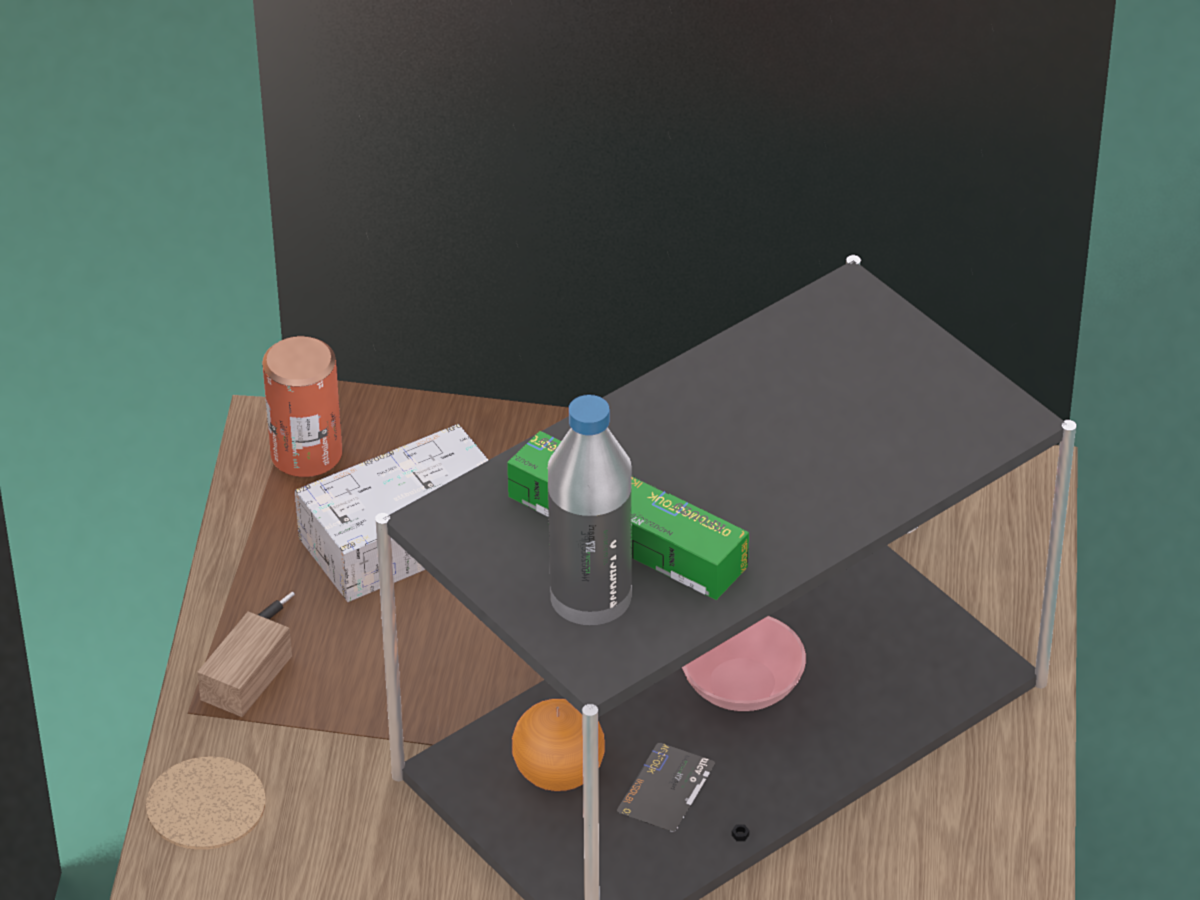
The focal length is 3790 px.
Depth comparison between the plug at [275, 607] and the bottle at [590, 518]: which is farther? plug
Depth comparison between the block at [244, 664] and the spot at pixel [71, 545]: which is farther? spot at pixel [71, 545]
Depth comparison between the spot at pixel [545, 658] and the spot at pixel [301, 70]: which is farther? spot at pixel [301, 70]
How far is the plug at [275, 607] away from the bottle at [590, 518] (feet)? 1.9
